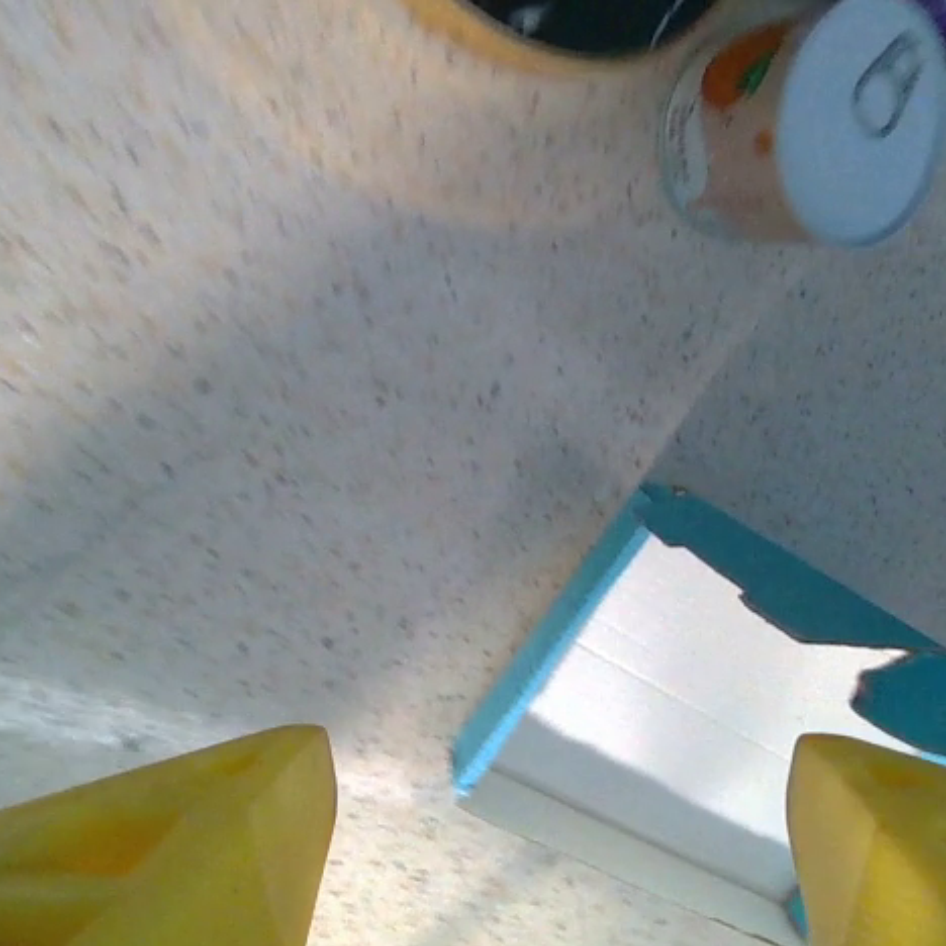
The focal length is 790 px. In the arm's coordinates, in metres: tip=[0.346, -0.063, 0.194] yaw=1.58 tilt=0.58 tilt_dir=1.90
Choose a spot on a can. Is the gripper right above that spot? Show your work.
Can: at (803, 130)
Where the gripper would land: (251, 449)
Error right in the picture ≈ 0.157 m
Error up in the picture ≈ 0.093 m
Picture right, in the arm's axes = (cos(yaw), sin(yaw)) = (cos(1.58), sin(1.58)) = (-0.009, 1.000)
Picture up, in the arm's axes = (-sin(yaw), cos(yaw)) = (-1.000, -0.009)
Move = error right × picture right + error up × picture up = 0.157 × (-0.009, 1.000) + 0.093 × (-1.000, -0.009) = (-0.094, 0.156) m
Goal = tip + move = (0.346, -0.063) + (-0.094, 0.156) = (0.252, 0.093) m
Length of the move = √((-0.094)² + 0.156²) = 0.182 m
Lined up (within 0.02 m)? 0.182 ≥ 0.02, so no
